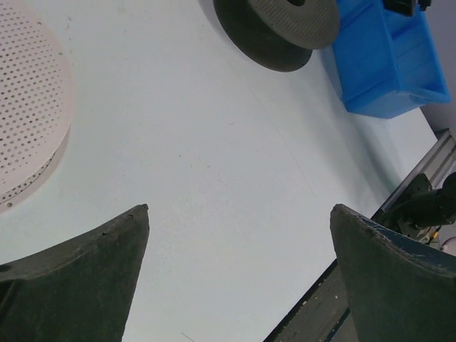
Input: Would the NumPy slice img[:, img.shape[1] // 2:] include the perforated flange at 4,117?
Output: no
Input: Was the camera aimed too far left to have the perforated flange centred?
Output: no
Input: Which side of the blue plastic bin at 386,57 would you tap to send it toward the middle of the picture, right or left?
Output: right
